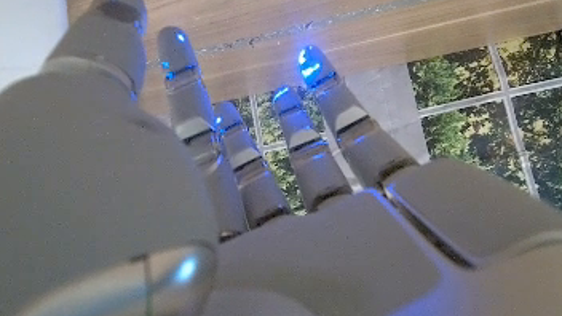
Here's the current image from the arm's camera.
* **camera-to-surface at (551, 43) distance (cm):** 54.4
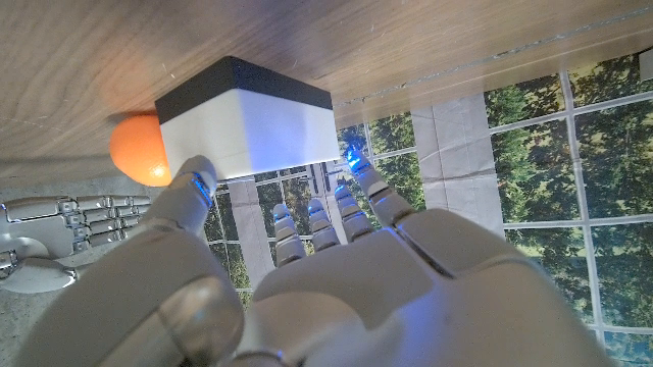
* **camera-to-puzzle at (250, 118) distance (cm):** 18.0
